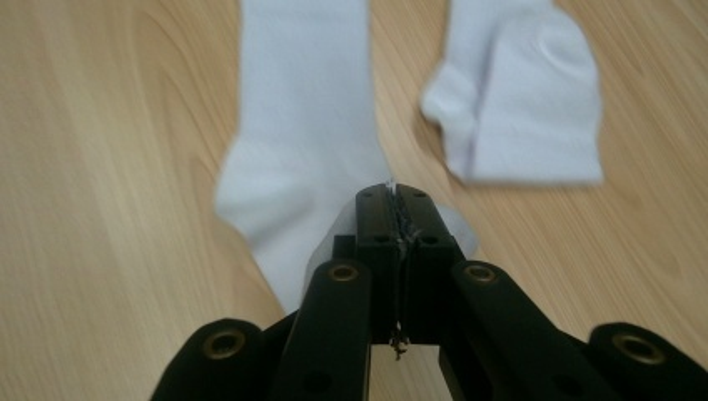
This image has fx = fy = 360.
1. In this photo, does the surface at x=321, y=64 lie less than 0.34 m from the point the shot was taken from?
yes
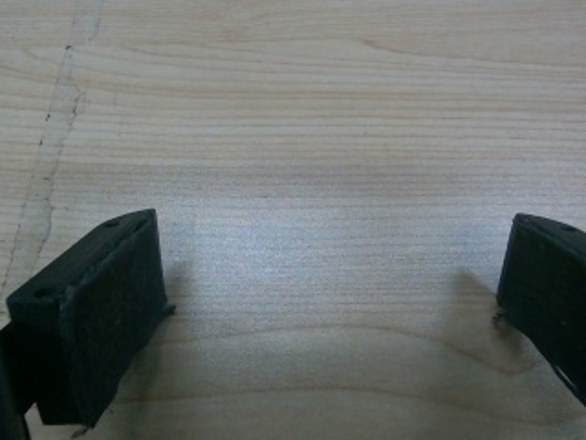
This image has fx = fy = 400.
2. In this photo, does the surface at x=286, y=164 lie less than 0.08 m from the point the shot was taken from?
no
